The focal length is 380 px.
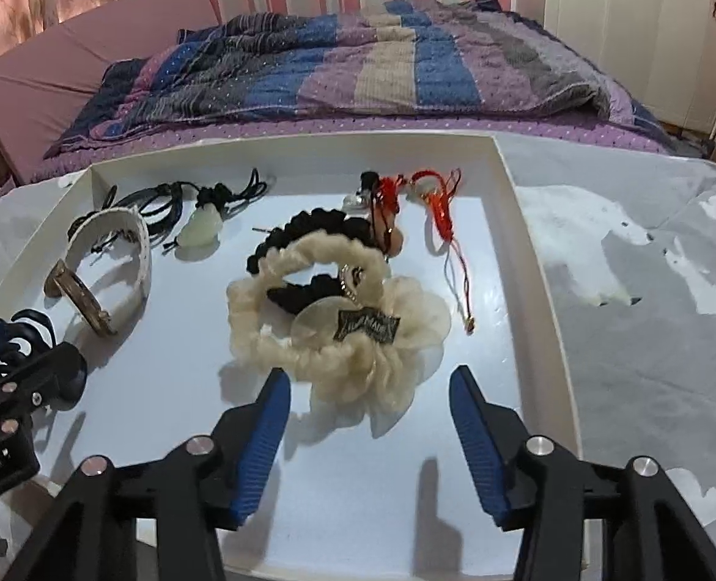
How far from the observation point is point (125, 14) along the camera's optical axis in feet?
4.339

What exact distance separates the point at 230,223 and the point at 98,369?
124 mm

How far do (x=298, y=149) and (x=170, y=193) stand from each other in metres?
0.109

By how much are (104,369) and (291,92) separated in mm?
954

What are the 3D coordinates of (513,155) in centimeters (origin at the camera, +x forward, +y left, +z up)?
(25.8, -12.0, 10.3)

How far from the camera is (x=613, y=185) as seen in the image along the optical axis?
230mm

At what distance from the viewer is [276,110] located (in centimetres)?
90.4

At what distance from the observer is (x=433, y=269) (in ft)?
0.638

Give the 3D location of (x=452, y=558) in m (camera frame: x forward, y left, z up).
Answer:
(0.108, -0.033, -0.097)

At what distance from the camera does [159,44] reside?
1617mm

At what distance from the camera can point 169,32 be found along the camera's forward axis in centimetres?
168.0

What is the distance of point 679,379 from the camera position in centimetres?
13.4

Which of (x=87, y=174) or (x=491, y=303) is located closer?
(x=491, y=303)

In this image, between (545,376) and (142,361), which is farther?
(142,361)

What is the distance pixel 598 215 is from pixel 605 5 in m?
2.251

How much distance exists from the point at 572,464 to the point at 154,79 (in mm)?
1660

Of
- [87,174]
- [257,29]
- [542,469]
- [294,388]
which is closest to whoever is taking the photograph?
[542,469]

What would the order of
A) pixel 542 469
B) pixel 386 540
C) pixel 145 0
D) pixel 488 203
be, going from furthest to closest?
pixel 145 0 → pixel 488 203 → pixel 386 540 → pixel 542 469

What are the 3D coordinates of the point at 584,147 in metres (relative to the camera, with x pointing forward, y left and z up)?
(0.268, -0.197, 0.123)

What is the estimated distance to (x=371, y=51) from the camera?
1.110 meters

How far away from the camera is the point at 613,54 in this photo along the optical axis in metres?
1.520

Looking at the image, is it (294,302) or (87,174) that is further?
(87,174)

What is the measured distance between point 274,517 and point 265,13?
6.104 ft
